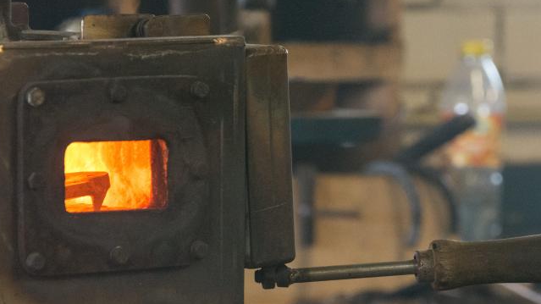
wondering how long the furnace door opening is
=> 0.2 ft
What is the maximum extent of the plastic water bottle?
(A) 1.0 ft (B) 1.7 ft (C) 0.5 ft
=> A
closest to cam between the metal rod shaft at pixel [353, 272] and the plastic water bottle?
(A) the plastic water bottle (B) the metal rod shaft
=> B
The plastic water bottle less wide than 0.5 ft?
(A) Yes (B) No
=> A
